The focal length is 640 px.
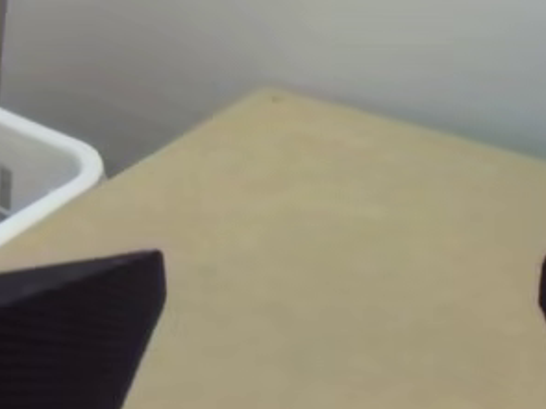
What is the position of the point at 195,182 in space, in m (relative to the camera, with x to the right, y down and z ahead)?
(-0.045, -0.012, 0.370)

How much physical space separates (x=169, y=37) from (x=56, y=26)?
16.5 centimetres

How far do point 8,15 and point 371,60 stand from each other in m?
0.470

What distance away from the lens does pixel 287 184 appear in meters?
0.375

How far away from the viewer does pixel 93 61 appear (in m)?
0.709

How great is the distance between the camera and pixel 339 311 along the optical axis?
0.281 m

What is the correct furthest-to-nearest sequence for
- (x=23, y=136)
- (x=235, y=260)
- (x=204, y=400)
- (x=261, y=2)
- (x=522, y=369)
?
1. (x=261, y=2)
2. (x=23, y=136)
3. (x=235, y=260)
4. (x=522, y=369)
5. (x=204, y=400)

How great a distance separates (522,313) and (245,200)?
0.160 metres

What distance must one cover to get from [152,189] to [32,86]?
495 mm

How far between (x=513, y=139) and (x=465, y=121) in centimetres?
4.8

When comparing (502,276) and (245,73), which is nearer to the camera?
(502,276)

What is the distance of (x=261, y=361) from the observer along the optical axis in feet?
0.824

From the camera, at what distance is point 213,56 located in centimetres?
64.2

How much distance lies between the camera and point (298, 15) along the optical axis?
589 mm

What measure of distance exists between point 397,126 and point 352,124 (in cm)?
3.5

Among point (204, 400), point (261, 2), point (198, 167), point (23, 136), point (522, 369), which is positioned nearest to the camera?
point (204, 400)

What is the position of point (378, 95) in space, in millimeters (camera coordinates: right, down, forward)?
(100, -103, 594)

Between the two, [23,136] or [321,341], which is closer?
[321,341]

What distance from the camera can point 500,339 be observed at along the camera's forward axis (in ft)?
0.885

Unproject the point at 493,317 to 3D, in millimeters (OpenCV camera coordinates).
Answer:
(102, 56, 287)

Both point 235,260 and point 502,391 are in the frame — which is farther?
point 235,260

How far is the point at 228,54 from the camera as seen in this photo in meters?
0.636

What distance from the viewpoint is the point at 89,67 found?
2.349 feet
